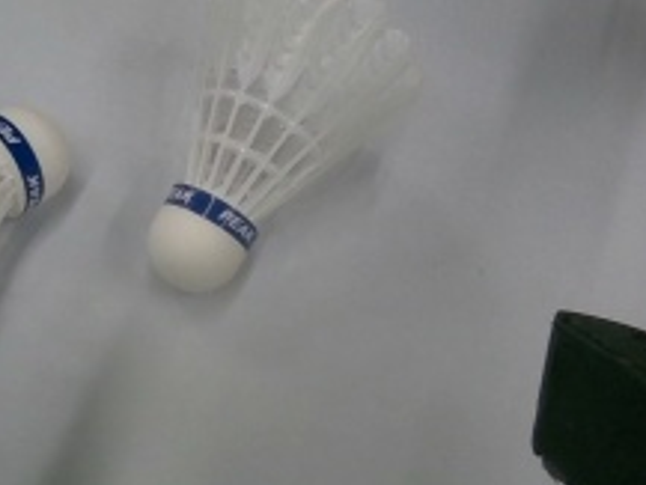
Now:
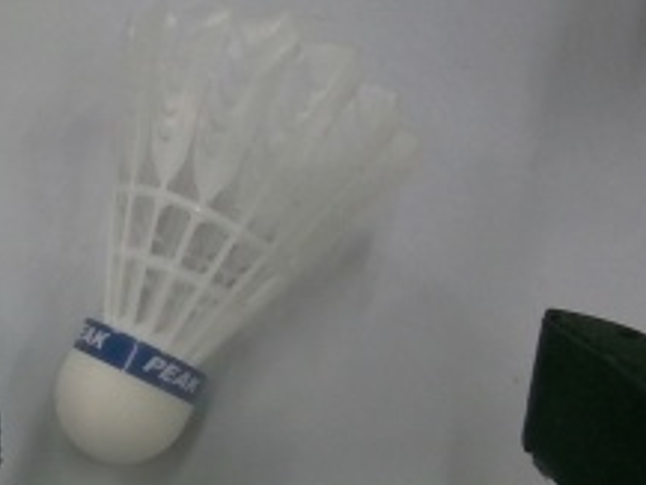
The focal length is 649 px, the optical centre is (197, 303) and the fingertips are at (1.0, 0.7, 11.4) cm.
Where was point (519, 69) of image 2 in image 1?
[508, 42]
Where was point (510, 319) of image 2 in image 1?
[483, 233]
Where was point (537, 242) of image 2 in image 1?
[507, 177]
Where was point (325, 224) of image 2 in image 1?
[353, 129]
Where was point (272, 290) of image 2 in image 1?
[312, 173]
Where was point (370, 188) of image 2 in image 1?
[388, 105]
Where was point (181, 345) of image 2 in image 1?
[245, 205]
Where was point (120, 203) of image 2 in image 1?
[207, 102]
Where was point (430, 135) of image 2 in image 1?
[433, 80]
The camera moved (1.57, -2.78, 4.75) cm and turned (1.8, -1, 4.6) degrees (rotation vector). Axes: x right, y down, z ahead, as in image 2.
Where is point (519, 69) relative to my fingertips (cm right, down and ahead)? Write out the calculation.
Match in image 1: (508, 42)
Lens distortion: small
With the camera's turn undone = (508, 42) rotated by (-1.8, 1, -4.6) degrees = (497, 39)
Parallax in y = 39 - 69 = -30 px
Pixels from centre = 39 - 303 = -264 px
Depth = (focal length × move down - pixels from centre × move ahead) / parallax = (649 × (-2.78) - (-264) × 4.75) / (-30) = (-1804.22 - (-1254)) / (-30) = -550.22 / (-30) = 18.3 cm
Right of the camera ≈ 9.2 cm
Down from the camera ≈ -6.7 cm
From the fingertips = (right, down, depth) - fingertips = (9.2, -6.7, 18.3) - (1.0, 0.7, 11.4) = (8.2, -7.4, 6.9) cm
Between the fingers? no
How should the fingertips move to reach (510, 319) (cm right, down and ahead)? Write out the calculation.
Match in image 1: (483, 233)
Lens distortion: small
With the camera's turn undone = (483, 233) rotated by (-1.8, 1, -4.6) degrees = (490, 230)
Parallax in y = 230 - 319 = -89 px
Pixels from centre = 230 - 303 = -73 px
Depth = (focal length × move down - pixels from centre × move ahead) / parallax = (649 × (-2.78) - (-73) × 4.75) / (-89) = (-1804.22 - (-346.75)) / (-89) = -1457.47 / (-89) = 16.4 cm
Right of the camera = (x - centre x) × depth / focal length = (510 - 197) × 16.4 / 649 = 7.9 cm
Down from the camera = (y - centre y) × depth / focal length = (319 - 303) × 16.4 / 649 = 0.4 cm
From the fingertips = (right, down, depth) - fingertips = (7.9, 0.4, 16.4) - (1.0, 0.7, 11.4) = (6.9, -0.3, 5.0) cm
Between the fingers? no
